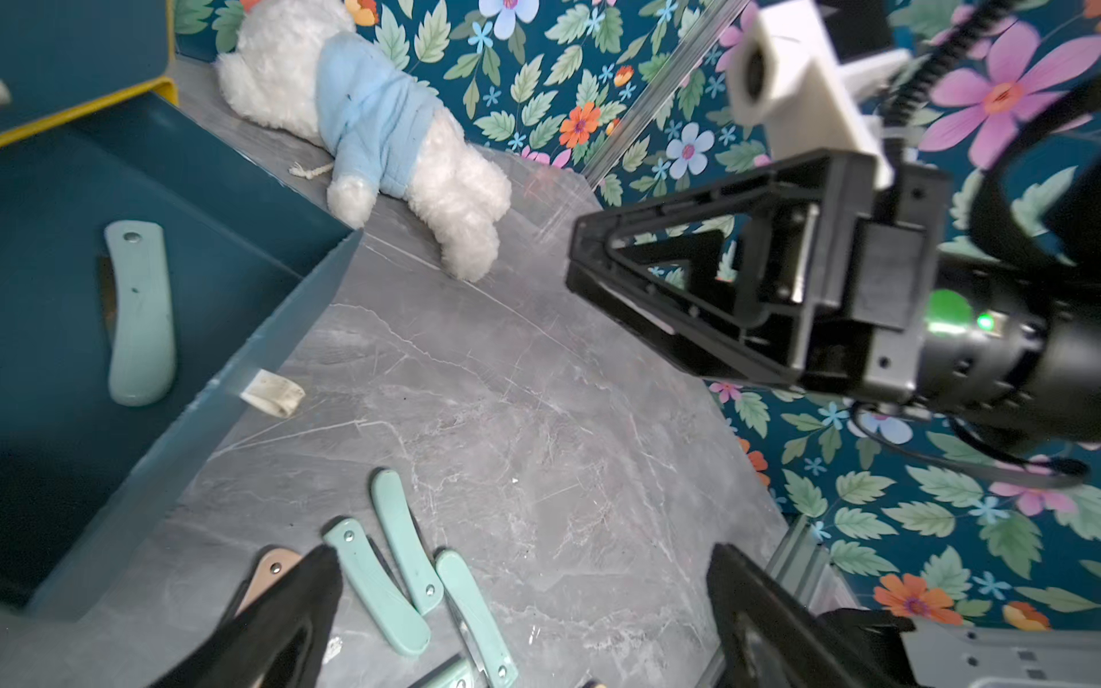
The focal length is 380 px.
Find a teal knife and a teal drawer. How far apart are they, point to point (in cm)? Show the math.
Teal knife: at (403, 626), depth ≈ 25.7 cm
Teal drawer: at (189, 184), depth ≈ 21.9 cm
Gap in the image plane ≈ 28.4 cm
Depth gap = 25.7 - 21.9 = 3.8 cm
Straight-line distance = √(gap in the image plane² + depth gap²) = √(28.4² + 3.8²) = 28.7 cm
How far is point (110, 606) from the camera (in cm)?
19.3
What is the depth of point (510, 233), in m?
0.569
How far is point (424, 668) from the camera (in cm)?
25.7
